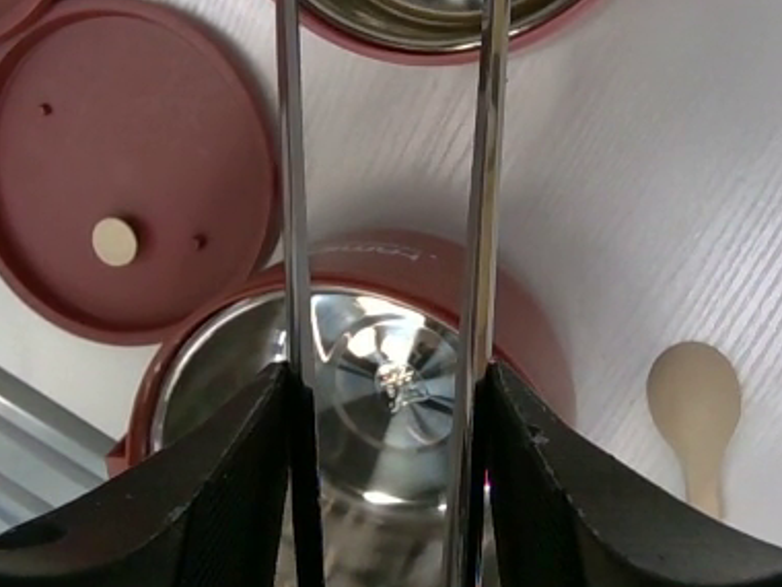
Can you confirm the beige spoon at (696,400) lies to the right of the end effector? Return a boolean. True
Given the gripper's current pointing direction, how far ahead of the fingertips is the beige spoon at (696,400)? Around 3.1 in
